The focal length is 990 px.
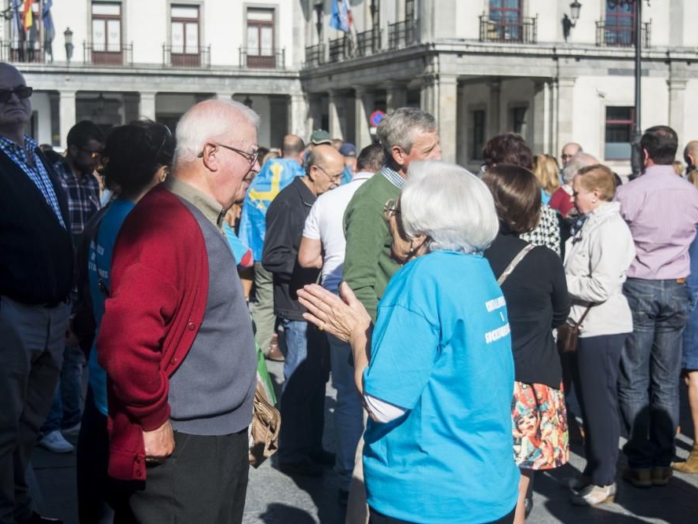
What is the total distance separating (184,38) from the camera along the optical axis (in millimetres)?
44485

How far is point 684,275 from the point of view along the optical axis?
6.08m

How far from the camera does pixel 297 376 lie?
617cm

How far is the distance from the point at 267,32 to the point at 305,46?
218 cm

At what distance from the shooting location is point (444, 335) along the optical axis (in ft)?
9.56

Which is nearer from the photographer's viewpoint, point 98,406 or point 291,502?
point 98,406

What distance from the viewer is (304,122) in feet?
145

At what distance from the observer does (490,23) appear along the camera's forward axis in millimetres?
33084

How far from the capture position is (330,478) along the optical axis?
596cm

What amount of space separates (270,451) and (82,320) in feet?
3.82

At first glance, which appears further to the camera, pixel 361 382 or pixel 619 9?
pixel 619 9

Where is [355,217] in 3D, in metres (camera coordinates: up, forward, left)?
(0.21, 4.53, -0.03)

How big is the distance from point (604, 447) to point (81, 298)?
2.99 metres

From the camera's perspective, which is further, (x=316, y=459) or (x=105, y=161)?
(x=316, y=459)

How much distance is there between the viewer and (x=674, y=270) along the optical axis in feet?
19.8

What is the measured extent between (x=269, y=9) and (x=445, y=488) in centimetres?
4410

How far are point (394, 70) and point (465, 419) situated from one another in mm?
31873

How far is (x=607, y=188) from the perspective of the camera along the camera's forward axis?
18.6 feet

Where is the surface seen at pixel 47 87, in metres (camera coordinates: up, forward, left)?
(7.40, 41.77, 12.79)

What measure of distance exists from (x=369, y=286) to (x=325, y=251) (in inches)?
46.8

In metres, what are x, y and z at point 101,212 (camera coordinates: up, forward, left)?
(0.21, 4.13, 1.04)

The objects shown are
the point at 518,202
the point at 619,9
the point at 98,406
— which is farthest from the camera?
the point at 619,9

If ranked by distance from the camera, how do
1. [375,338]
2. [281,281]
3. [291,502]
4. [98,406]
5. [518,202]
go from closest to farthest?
[375,338] → [98,406] → [518,202] → [291,502] → [281,281]
